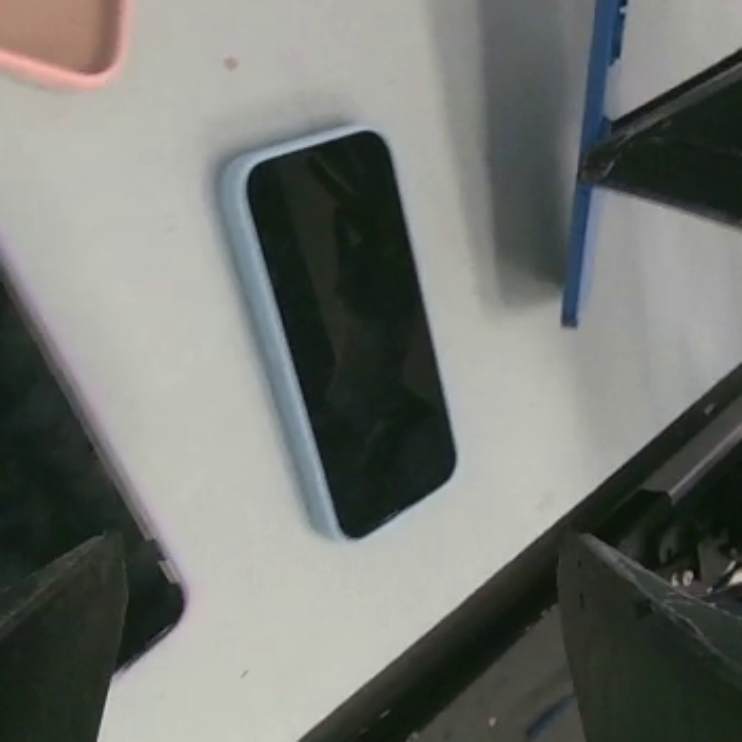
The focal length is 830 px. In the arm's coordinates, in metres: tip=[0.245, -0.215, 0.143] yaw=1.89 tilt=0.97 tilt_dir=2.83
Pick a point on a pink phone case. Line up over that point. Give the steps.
Pink phone case: pixel (38, 13)
Where the gripper would land: (71, 471)
Error right in the picture: about 0.000 m
Error up in the picture: about 0.128 m
Picture right, in the arm's axes = (cos(yaw), sin(yaw)) = (cos(1.89), sin(1.89)) = (-0.314, 0.949)
Picture up, in the arm's axes = (-sin(yaw), cos(yaw)) = (-0.949, -0.314)
Move = error right * picture right + error up * picture up = 0.000 * (-0.314, 0.949) + 0.128 * (-0.949, -0.314) = (-0.121, -0.040) m
Goal = tip + move = (0.245, -0.215) + (-0.121, -0.040) = (0.124, -0.255) m
Distance to move = sqrt((-0.121)^2 + (-0.040)^2) = 0.127 m
Already lined up (within 0.02 m)? 0.127 >= 0.02, so no
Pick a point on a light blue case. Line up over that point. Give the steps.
Light blue case: pixel (249, 262)
Where the gripper would land: (71, 471)
Error right in the picture: about 0.066 m
Error up in the picture: about 0.062 m
Picture right, in the arm's axes = (cos(yaw), sin(yaw)) = (cos(1.89), sin(1.89)) = (-0.314, 0.949)
Picture up, in the arm's axes = (-sin(yaw), cos(yaw)) = (-0.949, -0.314)
Move = error right * picture right + error up * picture up = 0.066 * (-0.314, 0.949) + 0.062 * (-0.949, -0.314) = (-0.080, 0.043) m
Goal = tip + move = (0.245, -0.215) + (-0.080, 0.043) = (0.165, -0.172) m
Distance to move = sqrt((-0.080)^2 + 0.043^2) = 0.091 m
Already lined up (within 0.02 m)? 0.091 >= 0.02, so no
